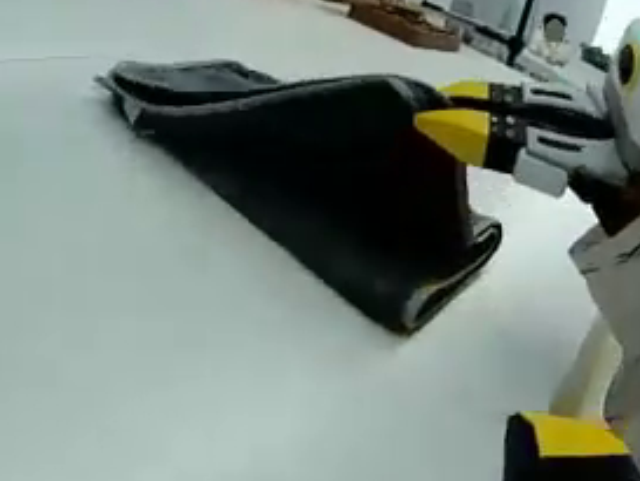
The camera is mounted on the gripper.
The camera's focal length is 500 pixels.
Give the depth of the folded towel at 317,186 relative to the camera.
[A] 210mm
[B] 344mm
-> B
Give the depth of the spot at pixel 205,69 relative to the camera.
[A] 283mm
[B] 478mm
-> B
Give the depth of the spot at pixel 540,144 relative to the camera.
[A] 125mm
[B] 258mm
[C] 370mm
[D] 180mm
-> B
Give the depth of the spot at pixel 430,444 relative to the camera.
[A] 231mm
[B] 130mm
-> A
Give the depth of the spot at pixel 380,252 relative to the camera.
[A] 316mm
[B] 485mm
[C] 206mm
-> A
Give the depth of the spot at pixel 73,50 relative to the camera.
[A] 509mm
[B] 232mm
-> A
